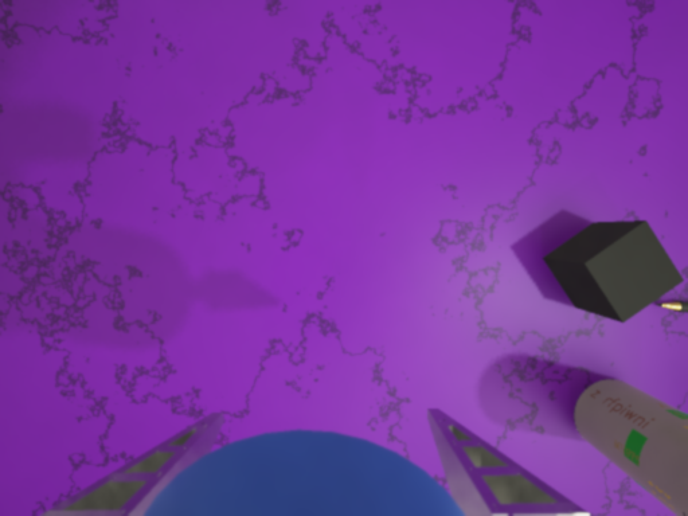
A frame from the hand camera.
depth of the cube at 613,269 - 224 mm
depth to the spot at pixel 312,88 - 255 mm
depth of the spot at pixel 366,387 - 272 mm
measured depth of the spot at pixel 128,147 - 255 mm
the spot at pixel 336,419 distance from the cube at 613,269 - 210 mm
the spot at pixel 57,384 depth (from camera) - 265 mm
